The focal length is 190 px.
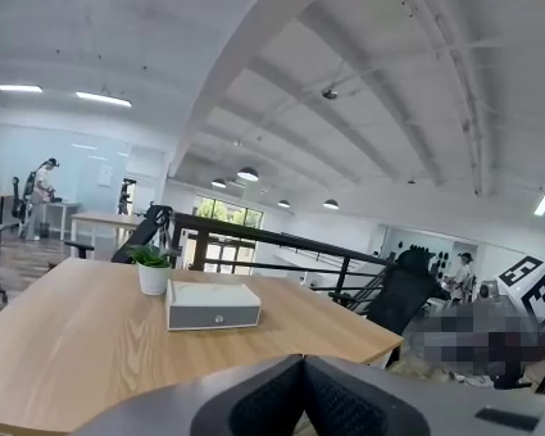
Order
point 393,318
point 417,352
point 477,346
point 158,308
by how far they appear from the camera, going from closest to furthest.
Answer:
point 477,346 → point 417,352 → point 158,308 → point 393,318

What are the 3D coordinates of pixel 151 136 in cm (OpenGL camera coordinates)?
(-318.4, 224.1, -487.1)

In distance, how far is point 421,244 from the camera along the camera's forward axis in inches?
201.29

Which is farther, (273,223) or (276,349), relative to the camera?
(273,223)

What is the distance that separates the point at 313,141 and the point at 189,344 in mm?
5690

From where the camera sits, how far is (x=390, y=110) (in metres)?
2.941

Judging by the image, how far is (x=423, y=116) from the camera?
9.230 feet

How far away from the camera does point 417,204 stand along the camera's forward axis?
503.9 centimetres

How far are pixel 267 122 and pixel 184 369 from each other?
539.9 centimetres

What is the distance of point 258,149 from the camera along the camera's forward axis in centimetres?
601.3

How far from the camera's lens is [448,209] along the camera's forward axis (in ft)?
14.200

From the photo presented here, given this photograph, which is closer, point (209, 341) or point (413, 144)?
point (209, 341)

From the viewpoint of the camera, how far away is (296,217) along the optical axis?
23.537ft

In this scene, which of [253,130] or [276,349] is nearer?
[276,349]

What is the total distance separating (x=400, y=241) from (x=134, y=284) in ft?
22.384

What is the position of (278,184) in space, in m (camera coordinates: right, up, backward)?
(0.224, 1.265, -7.327)

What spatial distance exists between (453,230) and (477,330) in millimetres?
6223

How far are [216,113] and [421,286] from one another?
5483 mm

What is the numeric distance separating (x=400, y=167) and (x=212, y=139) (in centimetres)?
559.8

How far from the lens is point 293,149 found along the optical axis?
5.823m

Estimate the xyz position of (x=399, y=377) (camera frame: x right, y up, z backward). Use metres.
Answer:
(0.052, -0.065, -0.052)

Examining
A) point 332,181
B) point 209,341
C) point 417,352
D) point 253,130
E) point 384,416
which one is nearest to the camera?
point 384,416

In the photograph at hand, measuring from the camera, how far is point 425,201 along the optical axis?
4888 millimetres
